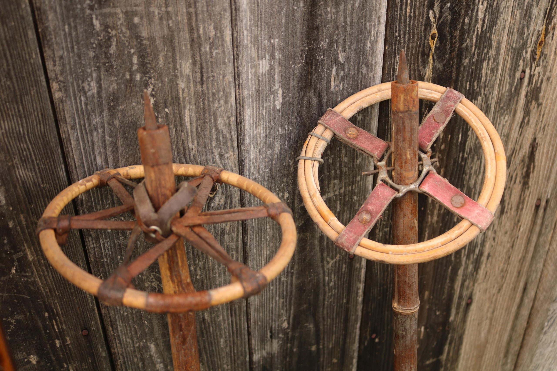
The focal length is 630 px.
how far the brown leather basket strap @ (78, 224) from the spot at pixel (190, 143)

about 14.5 centimetres

How far apart are the spot at pixel (116, 60) and the pointed steel tip @ (148, 113) in real space, point to point?

about 10.3 centimetres

How far is the spot at pixel (482, 210) from the spot at pixel (208, 120)?

about 26.1 centimetres

Which sits closer to the camera, the spot at pixel (190, 143) or the pointed steel tip @ (148, 113), in this frame?

the pointed steel tip @ (148, 113)

